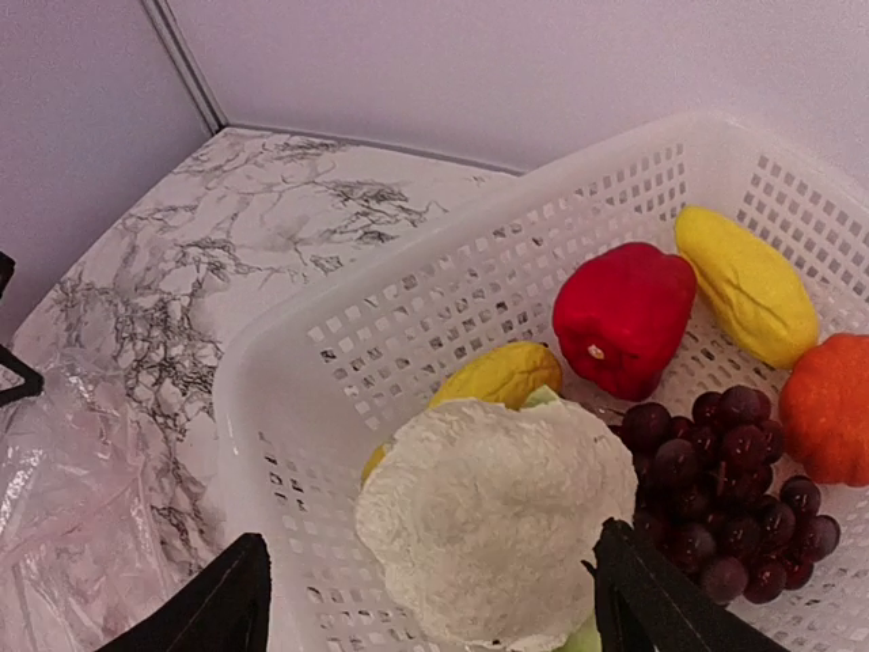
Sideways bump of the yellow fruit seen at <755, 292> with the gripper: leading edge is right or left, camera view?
Right.

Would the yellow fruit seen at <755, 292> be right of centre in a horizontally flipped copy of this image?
No.

